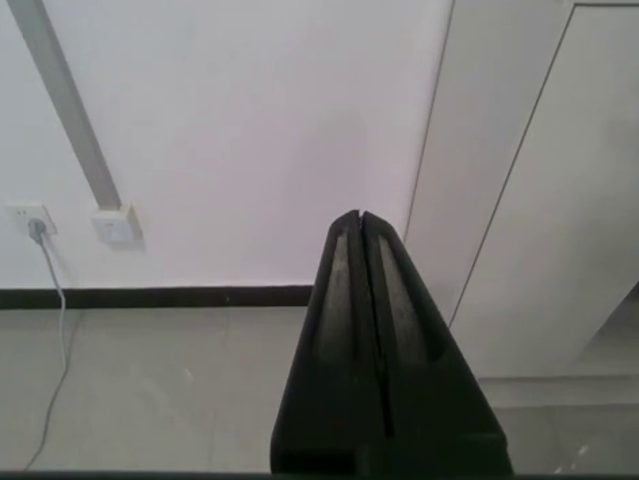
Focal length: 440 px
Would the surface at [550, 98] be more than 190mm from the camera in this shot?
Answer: Yes.
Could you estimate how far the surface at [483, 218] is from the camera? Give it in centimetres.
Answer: 56.3cm.
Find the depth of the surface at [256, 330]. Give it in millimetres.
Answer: 1075mm.
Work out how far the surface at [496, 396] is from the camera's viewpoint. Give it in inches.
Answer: 38.0in.
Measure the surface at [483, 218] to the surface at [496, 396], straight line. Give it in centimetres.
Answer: 57.9cm.
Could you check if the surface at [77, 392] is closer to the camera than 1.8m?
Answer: Yes.
